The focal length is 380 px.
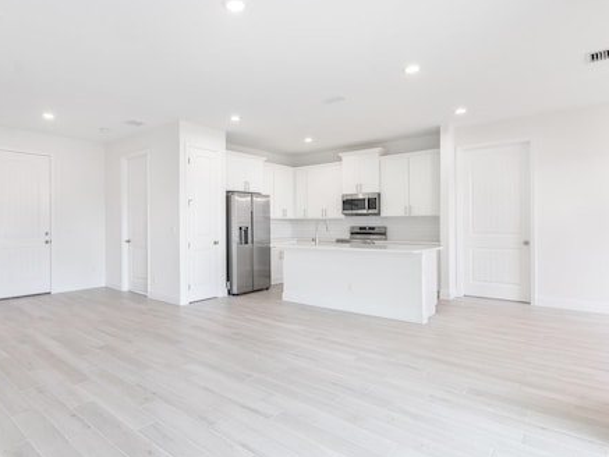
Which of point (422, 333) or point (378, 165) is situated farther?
point (378, 165)

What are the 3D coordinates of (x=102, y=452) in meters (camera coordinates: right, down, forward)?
(-1.08, 1.19, 1.90)

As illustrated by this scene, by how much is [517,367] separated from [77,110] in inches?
220

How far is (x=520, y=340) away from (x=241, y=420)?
312 centimetres

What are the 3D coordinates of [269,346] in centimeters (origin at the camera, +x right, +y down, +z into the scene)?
(-37, 115, 372)

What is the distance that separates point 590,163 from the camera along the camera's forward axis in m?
5.51

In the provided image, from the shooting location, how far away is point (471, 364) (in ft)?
11.3

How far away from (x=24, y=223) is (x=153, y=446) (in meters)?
5.31

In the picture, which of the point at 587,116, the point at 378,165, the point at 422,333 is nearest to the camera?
the point at 422,333

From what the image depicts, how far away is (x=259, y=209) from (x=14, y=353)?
4.25 metres

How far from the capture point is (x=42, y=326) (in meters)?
4.08

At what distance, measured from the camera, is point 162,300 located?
5649 millimetres

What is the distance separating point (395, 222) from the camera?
24.0ft

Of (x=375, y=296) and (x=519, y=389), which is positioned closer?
(x=519, y=389)

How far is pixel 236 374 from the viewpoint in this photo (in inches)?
119

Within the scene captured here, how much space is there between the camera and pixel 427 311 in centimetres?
484

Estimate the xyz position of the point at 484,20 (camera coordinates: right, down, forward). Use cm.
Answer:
(130, -155, 300)

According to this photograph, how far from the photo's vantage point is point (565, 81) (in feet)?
14.7

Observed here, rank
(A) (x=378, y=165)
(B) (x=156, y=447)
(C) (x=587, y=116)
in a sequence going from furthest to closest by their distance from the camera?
1. (A) (x=378, y=165)
2. (C) (x=587, y=116)
3. (B) (x=156, y=447)

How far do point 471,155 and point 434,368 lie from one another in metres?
4.13

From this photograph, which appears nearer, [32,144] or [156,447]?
[156,447]

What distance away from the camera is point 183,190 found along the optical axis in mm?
5390

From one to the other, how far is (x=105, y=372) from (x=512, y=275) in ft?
18.6
